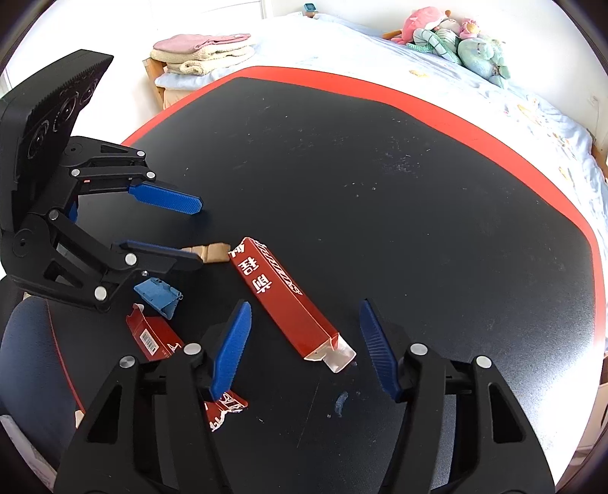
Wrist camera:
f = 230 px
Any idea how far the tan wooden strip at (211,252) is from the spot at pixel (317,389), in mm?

Straight line: 108 millimetres.

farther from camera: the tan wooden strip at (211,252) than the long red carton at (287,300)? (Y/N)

Y

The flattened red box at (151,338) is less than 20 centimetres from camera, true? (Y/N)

Y

